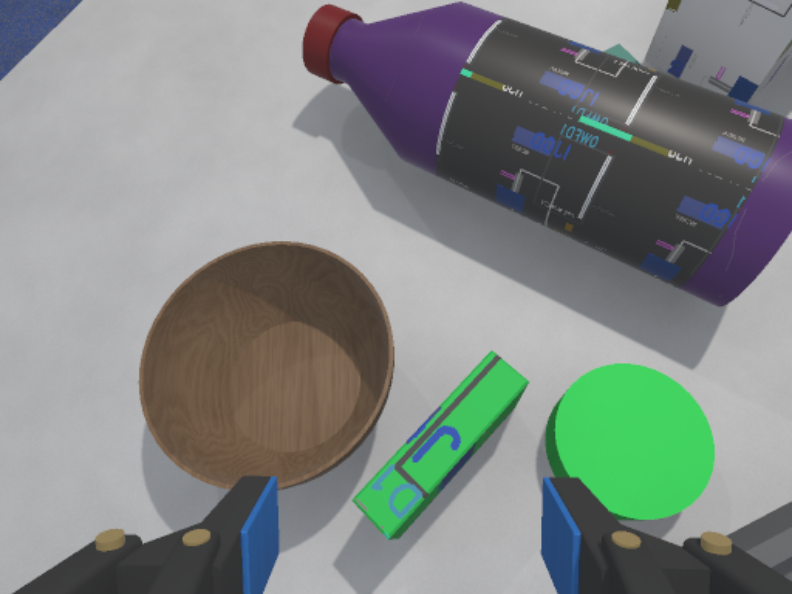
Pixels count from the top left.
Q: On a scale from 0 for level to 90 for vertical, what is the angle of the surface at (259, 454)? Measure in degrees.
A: 51
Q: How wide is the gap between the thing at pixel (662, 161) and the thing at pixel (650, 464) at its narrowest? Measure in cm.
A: 3
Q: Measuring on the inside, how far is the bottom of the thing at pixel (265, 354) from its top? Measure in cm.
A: 4
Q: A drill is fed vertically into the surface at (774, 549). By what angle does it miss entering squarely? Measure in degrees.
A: 1
